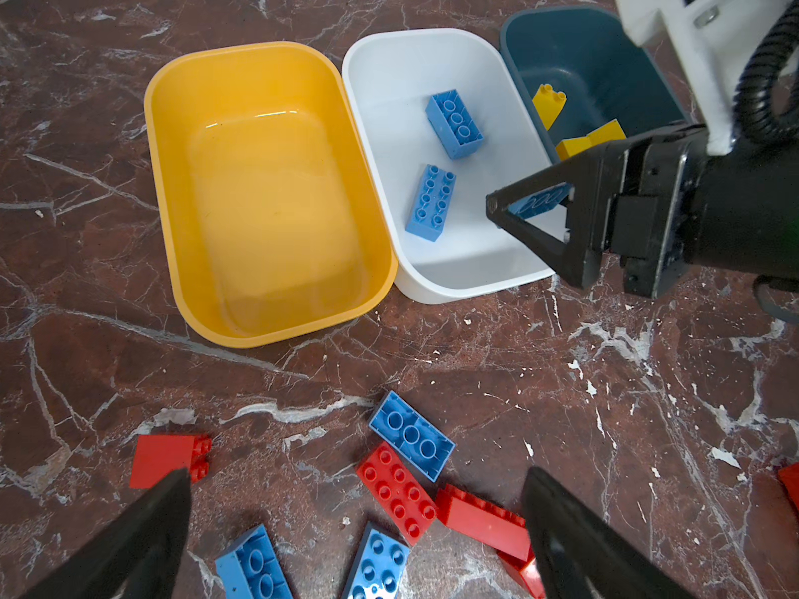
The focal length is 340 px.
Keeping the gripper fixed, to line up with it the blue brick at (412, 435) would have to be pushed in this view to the left.
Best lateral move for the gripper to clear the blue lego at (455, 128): left.
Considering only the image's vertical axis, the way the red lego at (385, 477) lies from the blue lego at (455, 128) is down.
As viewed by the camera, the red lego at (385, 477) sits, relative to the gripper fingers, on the right.
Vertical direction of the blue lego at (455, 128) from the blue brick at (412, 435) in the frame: up
